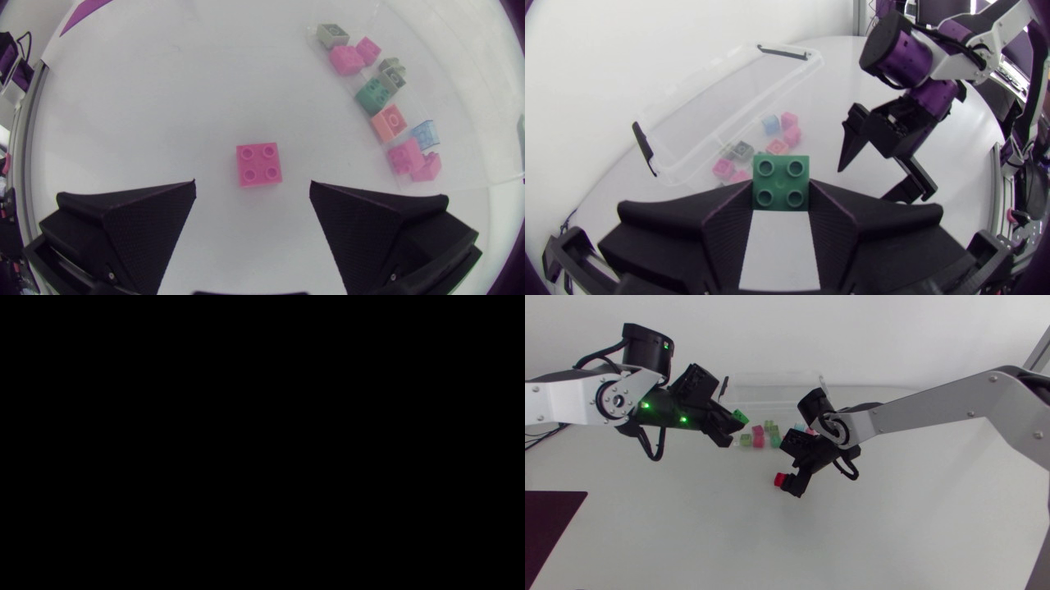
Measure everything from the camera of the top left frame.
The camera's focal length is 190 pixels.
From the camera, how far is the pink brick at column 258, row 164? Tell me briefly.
Roughly 13.7 cm from the viewpoint.

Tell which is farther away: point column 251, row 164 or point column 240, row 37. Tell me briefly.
That would be point column 240, row 37.

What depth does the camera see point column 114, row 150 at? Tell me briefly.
Its depth is about 14.9 cm.

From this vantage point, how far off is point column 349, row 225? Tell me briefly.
Estimated at 6.2 cm.

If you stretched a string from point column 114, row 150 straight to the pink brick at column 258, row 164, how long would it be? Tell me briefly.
Approximately 14.4 cm.

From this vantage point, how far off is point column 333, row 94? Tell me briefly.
I'd estimate 18.9 cm.

